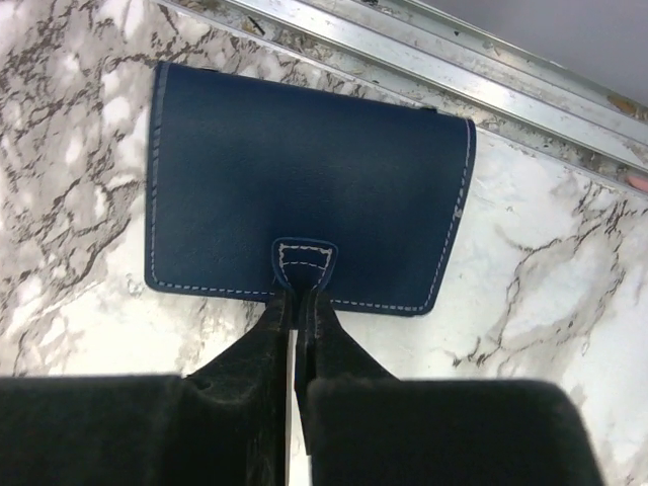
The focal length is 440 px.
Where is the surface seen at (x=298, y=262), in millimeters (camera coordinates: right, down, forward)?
(-9, 7, 153)

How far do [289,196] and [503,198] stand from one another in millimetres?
85

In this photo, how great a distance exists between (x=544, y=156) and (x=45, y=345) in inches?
8.19

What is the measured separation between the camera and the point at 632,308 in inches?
7.04

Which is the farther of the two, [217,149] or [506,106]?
[506,106]

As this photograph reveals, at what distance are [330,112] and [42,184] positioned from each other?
11.0cm

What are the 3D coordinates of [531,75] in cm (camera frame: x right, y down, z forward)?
(7.9, -6.4, 16.8)

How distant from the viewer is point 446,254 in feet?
0.515

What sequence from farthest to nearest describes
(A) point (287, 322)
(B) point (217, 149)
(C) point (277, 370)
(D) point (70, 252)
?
(D) point (70, 252), (B) point (217, 149), (A) point (287, 322), (C) point (277, 370)

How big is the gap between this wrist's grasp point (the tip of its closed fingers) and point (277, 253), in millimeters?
18

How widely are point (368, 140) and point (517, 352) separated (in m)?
0.107

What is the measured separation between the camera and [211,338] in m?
0.172

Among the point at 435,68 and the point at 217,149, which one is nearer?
the point at 217,149

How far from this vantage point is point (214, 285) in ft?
0.505

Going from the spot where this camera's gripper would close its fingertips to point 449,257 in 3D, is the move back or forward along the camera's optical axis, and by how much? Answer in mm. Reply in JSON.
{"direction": "forward", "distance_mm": 23}

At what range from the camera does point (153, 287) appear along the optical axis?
0.154 meters

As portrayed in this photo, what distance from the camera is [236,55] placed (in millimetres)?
160

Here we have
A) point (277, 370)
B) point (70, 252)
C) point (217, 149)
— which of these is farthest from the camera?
point (70, 252)

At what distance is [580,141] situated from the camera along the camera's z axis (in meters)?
0.173

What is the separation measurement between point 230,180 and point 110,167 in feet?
0.166

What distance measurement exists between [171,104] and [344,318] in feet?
0.325

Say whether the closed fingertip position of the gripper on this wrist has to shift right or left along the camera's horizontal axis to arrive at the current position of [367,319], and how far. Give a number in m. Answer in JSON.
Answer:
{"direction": "right", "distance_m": 0.024}

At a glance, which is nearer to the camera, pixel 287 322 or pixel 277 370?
pixel 277 370

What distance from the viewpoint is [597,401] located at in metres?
0.183

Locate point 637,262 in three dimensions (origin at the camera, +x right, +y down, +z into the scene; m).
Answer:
(0.127, 0.008, 0.177)

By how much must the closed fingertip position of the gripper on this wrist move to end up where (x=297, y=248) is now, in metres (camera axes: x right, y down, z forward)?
(-0.002, -0.017, 0.003)

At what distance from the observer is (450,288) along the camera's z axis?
0.174m
